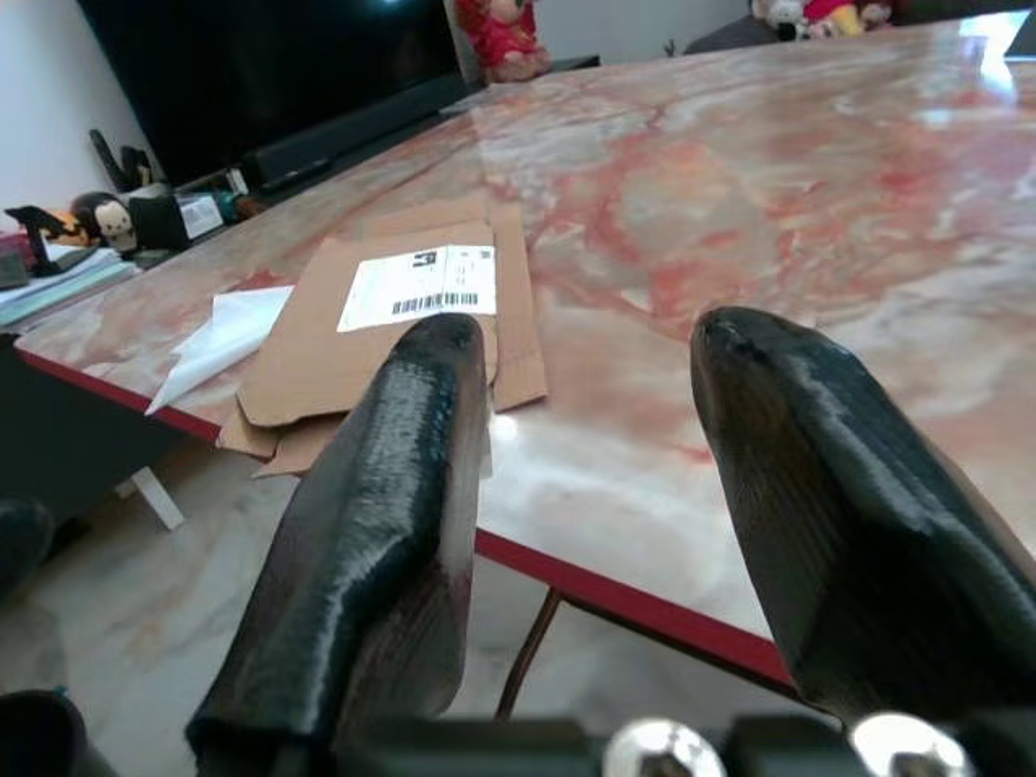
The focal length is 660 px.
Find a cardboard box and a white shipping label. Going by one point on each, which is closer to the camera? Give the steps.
Cardboard box: pixel (311, 373), depth ≈ 35.5 cm
White shipping label: pixel (447, 279), depth ≈ 41.4 cm
Compare the depths: 35.5 < 41.4
Answer: cardboard box
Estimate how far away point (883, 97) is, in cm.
55.9
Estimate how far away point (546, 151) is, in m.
0.66
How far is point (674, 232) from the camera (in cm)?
42.3
